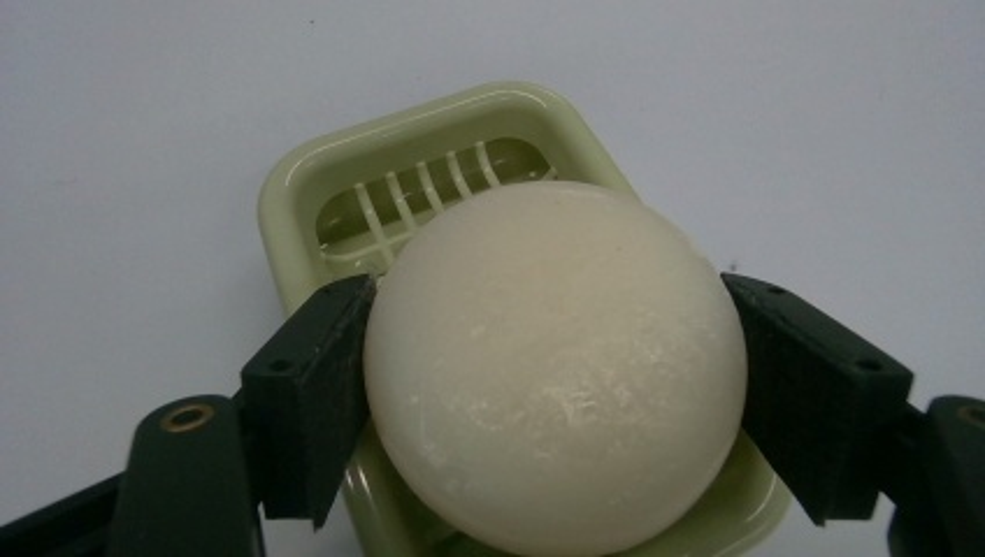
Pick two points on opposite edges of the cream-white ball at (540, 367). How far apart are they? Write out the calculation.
Actual span ≈ 5.9 cm
Endpoints: (365, 367), (744, 367)
Span in pixels = 744 − 365 = 379 px
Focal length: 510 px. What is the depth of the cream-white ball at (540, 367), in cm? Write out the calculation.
Depth = focal length × actual span ÷ span in pixels = 510 × 5.9 ÷ 379 = 7.9 cm
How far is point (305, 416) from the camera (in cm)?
6.6
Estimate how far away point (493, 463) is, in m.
0.068
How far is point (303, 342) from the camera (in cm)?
7.3
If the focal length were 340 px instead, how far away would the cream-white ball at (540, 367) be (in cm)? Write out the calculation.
Depth = focal length × actual span ÷ span in pixels = 340 × 5.9 ÷ 379 = 5.3 cm
